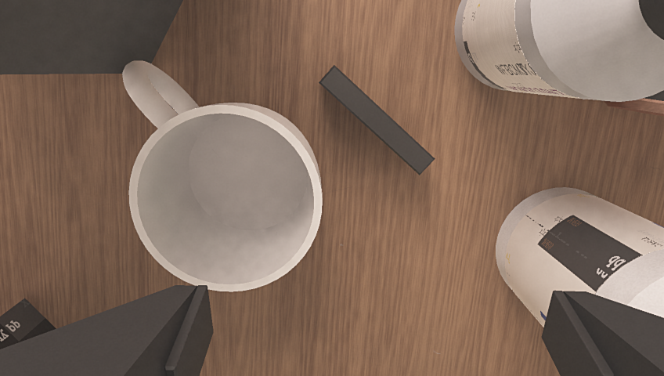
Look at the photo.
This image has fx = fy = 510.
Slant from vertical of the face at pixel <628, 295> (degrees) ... 0
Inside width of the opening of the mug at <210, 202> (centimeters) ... 7.0
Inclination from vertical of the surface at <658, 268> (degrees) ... 0
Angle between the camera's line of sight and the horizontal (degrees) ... 77
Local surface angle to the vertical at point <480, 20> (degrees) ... 0
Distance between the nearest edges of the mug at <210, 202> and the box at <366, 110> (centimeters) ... 2.2
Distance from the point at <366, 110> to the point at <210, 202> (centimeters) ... 9.6
